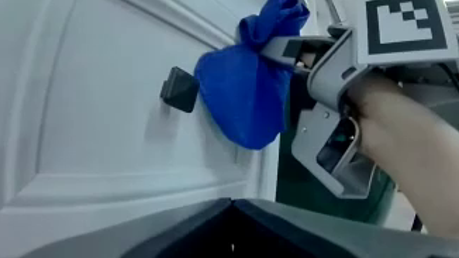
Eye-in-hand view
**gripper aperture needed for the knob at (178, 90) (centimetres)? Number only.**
2.9

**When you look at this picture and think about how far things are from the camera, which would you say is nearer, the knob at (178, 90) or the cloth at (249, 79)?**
knob

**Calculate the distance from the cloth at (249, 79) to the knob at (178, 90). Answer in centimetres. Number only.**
8.8

